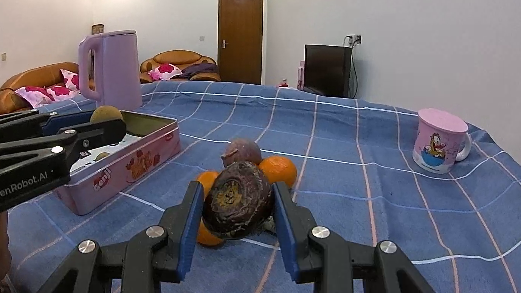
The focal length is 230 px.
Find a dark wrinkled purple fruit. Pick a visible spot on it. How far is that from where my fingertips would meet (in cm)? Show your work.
Where the fingertips would meet: at (237, 191), depth: about 12.9 cm
Dark wrinkled purple fruit: at (238, 205), depth: about 10.4 cm
Ahead = object depth - fingertip depth = 10.4 - 12.9 = -2.5 cm
Right of the fingertips: about 0.0 cm
Down from the fingertips: about 0.0 cm
Straight-line distance = sqrt(ahead^2 + right^2 + down^2) = sqrt((-2.5)^2 + 0.0^2 + 0.0^2) = 2.5 cm
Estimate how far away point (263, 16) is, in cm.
425.1
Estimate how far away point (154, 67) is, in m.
3.750
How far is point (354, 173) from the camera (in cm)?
28.1
